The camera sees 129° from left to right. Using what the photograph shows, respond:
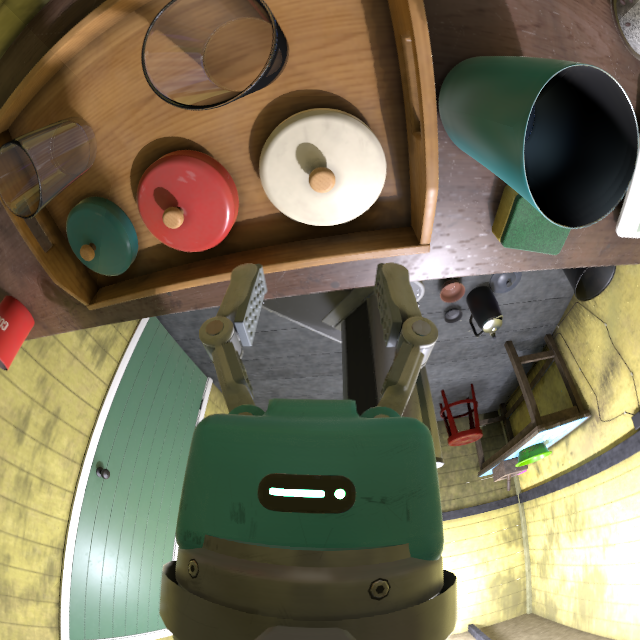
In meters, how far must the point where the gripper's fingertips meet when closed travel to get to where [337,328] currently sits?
1.11

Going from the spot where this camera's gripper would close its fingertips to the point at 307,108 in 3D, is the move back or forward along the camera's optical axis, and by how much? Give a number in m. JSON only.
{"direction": "forward", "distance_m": 0.072}

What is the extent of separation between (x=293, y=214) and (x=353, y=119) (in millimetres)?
101

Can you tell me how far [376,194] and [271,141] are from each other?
101 millimetres

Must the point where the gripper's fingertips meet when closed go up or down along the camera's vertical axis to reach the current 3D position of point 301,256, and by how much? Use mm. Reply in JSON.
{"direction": "up", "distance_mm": 48}

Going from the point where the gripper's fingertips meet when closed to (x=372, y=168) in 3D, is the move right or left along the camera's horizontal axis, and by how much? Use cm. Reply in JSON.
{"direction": "right", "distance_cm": 4.4}

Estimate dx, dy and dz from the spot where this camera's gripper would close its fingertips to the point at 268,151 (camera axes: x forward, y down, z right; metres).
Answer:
(0.083, -0.124, -0.042)

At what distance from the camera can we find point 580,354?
1.32m

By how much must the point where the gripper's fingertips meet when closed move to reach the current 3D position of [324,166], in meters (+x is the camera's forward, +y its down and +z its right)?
(0.089, -0.110, 0.004)

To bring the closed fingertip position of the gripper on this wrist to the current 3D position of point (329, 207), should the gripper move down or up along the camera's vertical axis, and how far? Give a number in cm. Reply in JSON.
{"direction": "up", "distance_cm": 8.5}

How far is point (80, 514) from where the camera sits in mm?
746

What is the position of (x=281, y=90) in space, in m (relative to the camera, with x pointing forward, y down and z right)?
(0.179, -0.188, -0.031)

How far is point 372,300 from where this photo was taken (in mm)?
1056

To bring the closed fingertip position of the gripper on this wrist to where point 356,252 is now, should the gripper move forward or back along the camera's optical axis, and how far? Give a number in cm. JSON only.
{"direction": "forward", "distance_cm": 14.1}

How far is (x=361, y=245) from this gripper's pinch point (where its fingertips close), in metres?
0.16

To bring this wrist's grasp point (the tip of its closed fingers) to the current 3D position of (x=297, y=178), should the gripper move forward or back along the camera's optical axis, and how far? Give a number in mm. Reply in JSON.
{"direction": "forward", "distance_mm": 98}

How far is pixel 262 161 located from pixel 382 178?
103mm

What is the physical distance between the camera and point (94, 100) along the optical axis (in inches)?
6.11

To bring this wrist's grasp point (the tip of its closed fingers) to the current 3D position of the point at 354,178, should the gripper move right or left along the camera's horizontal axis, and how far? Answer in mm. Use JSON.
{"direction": "right", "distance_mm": 29}

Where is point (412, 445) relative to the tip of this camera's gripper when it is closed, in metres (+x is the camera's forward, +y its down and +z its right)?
(-0.065, 0.040, 0.020)
